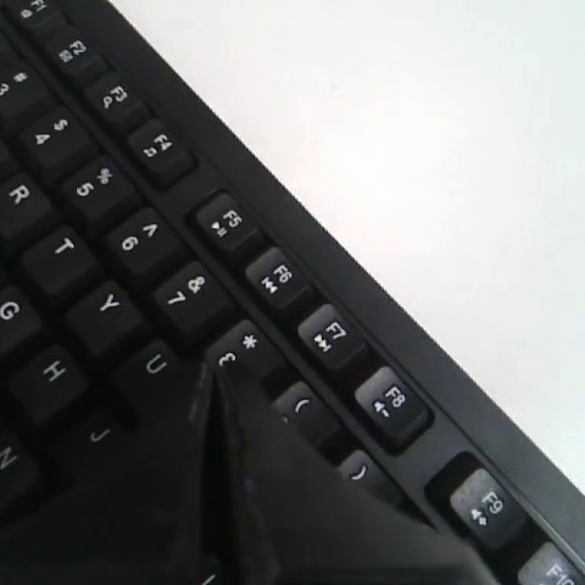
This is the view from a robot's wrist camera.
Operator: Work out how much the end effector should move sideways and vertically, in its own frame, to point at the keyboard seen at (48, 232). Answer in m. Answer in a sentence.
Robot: Aligning the claw with the keyboard seen at (48, 232) in the end effector's frame takes 0.040 m to the left and 0.030 m up.
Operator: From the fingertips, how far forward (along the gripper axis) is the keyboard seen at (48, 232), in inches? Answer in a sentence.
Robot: The approach-axis offset between the TCP and the keyboard seen at (48, 232) is 1.7 in.
